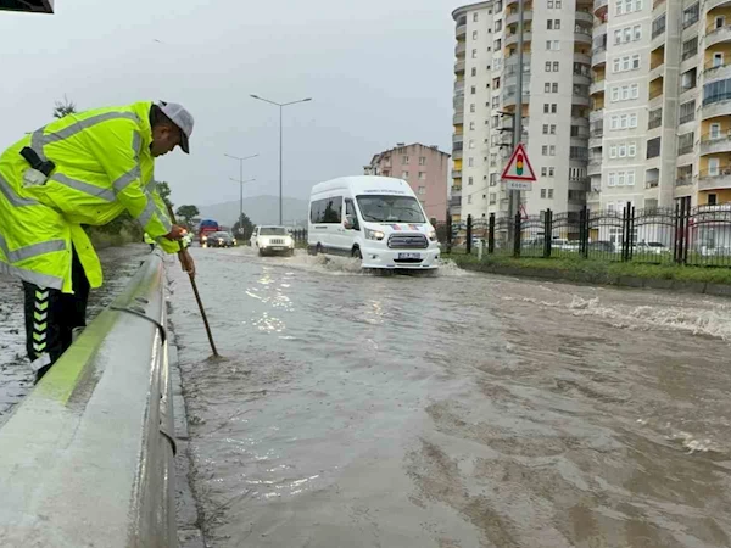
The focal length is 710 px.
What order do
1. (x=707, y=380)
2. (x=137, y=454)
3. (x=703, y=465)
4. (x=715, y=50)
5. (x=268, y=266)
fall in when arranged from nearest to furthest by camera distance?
(x=137, y=454) < (x=703, y=465) < (x=707, y=380) < (x=268, y=266) < (x=715, y=50)

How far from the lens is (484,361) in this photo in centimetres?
597

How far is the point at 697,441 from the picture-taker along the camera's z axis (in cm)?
382

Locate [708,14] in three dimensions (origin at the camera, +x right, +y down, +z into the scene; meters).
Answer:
(24.60, -18.65, 50.58)

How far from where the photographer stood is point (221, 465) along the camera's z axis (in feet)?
11.4

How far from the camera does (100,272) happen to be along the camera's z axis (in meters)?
3.87

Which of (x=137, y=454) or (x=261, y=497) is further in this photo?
(x=261, y=497)

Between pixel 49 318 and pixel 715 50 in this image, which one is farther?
pixel 715 50

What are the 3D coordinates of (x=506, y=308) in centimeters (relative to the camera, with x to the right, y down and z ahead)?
(196, 48, 986)

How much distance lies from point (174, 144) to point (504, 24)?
79260 millimetres

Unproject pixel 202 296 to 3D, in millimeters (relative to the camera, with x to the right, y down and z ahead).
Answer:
(-2610, 362, 11423)

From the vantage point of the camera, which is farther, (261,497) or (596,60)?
(596,60)

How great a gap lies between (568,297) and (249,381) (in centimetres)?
765

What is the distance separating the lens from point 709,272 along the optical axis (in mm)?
13942

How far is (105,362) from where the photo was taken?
1905mm

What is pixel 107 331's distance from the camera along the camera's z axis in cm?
239

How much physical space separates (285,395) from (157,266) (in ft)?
5.93

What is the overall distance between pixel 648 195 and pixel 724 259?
47409 mm

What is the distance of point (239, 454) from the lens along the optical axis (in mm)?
3631

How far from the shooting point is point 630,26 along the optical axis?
6051cm

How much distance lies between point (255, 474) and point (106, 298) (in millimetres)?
6471

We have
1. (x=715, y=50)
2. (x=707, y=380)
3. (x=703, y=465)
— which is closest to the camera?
(x=703, y=465)

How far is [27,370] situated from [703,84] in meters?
53.2
